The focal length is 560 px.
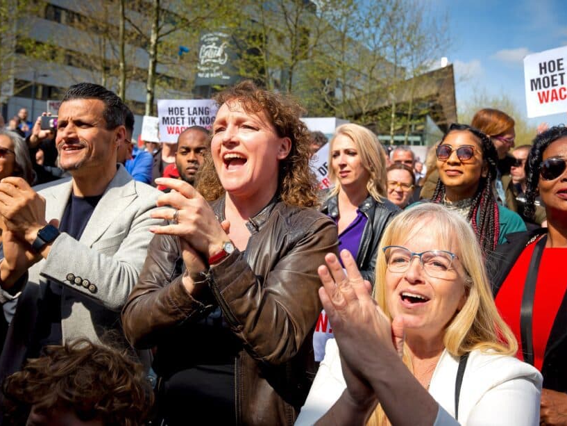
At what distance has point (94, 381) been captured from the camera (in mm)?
1912

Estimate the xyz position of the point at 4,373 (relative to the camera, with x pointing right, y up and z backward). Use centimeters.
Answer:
(-133, -76, -264)

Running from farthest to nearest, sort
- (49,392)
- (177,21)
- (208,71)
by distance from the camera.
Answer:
(208,71)
(177,21)
(49,392)

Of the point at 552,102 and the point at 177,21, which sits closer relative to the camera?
the point at 552,102

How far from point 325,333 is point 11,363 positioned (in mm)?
1763

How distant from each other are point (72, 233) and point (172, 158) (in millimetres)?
5200

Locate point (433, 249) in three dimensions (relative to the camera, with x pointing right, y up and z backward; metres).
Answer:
(0.56, -0.14, -2.08)

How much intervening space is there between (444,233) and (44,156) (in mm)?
5419

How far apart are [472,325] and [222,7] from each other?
16.0 m

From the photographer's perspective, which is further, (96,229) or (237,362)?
(96,229)

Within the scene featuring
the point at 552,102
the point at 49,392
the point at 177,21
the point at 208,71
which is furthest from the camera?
the point at 208,71

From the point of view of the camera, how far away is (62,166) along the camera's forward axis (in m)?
2.91

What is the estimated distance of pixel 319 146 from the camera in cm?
723

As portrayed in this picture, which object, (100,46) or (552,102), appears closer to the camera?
(552,102)

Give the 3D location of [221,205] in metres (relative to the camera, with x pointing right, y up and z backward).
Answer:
(-0.28, 0.03, -2.45)

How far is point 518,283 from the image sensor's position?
2720mm

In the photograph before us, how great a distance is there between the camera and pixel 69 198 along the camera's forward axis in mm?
3106

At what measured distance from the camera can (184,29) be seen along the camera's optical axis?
16140 mm

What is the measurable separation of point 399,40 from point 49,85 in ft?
75.8

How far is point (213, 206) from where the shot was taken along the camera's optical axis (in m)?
2.47

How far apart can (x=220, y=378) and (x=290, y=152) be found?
103 cm

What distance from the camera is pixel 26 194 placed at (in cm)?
247

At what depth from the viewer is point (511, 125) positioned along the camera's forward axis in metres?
4.95
